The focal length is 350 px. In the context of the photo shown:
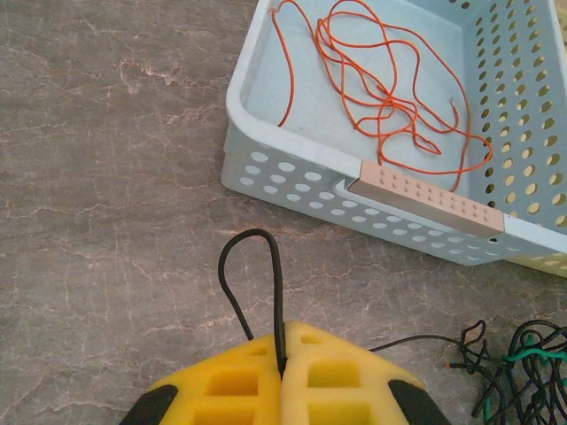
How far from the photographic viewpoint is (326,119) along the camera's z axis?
26.5 centimetres

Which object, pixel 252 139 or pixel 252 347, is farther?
pixel 252 139

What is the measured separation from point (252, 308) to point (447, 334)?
0.447 ft

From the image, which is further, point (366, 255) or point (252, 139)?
point (366, 255)

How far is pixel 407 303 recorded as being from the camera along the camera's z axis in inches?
9.17

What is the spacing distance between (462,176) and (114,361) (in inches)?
10.90

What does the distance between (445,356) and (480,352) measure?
1.08 inches

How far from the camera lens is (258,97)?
252mm

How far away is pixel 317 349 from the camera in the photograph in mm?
71

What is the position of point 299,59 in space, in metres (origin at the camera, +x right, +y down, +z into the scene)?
(0.017, -0.123, 0.278)

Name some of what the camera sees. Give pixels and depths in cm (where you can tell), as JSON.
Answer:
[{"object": "black wire", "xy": [278, 292]}, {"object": "orange cable", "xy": [381, 97]}, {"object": "blue basket", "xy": [292, 167], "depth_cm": 16.8}]

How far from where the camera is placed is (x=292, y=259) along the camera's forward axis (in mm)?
220

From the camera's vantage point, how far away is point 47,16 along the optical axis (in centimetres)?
22.9

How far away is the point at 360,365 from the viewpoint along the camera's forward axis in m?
0.065

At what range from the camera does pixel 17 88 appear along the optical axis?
0.206 metres

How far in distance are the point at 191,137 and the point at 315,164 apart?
11.2 cm

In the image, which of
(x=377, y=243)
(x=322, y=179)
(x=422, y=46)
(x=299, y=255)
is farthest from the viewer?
(x=422, y=46)

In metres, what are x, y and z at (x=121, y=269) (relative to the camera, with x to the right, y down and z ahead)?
(-0.085, 0.031, 0.188)
